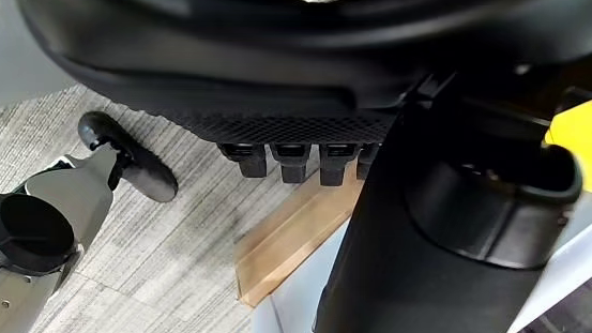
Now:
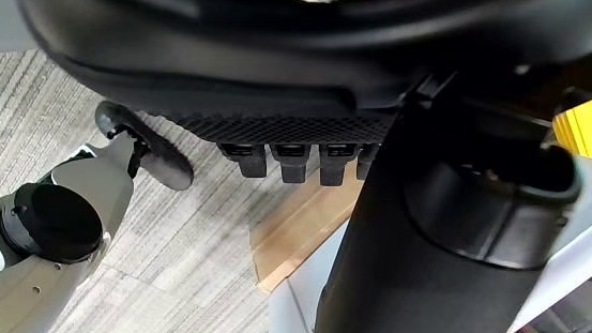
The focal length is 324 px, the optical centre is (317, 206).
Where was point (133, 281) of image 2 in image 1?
[113, 293]
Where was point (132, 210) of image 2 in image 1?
[113, 221]
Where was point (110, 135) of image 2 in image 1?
[93, 146]
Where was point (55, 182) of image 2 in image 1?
[28, 192]
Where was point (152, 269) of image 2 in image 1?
[133, 281]
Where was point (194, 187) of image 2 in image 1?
[178, 200]
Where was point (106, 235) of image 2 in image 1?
[79, 246]
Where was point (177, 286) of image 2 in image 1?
[158, 299]
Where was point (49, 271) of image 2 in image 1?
[19, 284]
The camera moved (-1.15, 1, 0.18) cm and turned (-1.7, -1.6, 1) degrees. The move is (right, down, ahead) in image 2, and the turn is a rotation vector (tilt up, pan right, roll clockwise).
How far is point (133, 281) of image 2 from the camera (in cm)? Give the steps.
In image 1: (113, 293)
Lens distortion: small
Without the rotation = (113, 293) rotated by (1.7, 1.6, -1) degrees = (128, 285)
Parallax in x = 128 - 133 = -5 px, too small to triangulate
Depth ≈ 71.7 cm
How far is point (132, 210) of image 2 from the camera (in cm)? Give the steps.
In image 1: (113, 221)
Lens distortion: small
Without the rotation = (113, 221) rotated by (1.7, 1.6, -1) degrees = (126, 215)
Parallax in x = 126 - 132 = -6 px, too small to triangulate
Depth ≈ 63.9 cm
